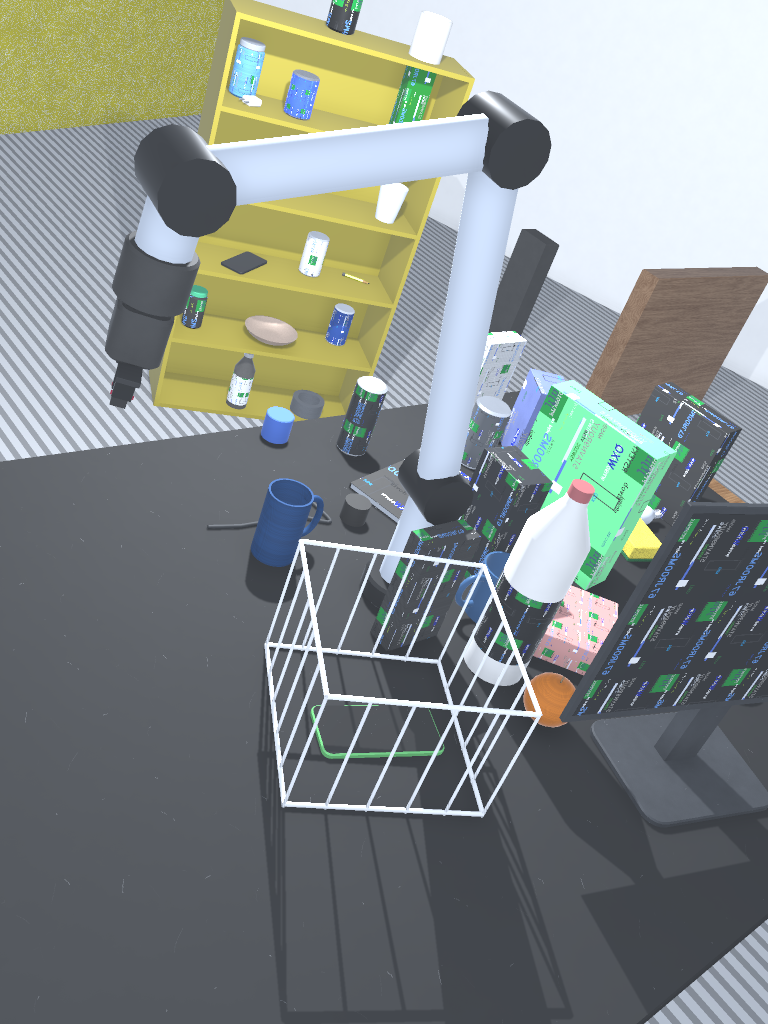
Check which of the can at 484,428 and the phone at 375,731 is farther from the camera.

The can

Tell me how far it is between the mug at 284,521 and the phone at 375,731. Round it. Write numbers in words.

Thirty-three centimetres

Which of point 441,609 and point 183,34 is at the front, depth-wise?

Point 441,609

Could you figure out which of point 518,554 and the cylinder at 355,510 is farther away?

The cylinder at 355,510

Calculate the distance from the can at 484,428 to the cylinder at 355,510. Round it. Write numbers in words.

Thirty-four centimetres

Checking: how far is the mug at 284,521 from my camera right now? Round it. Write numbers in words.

One hundred forty centimetres

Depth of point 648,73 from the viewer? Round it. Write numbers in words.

Four hundred sixty-three centimetres

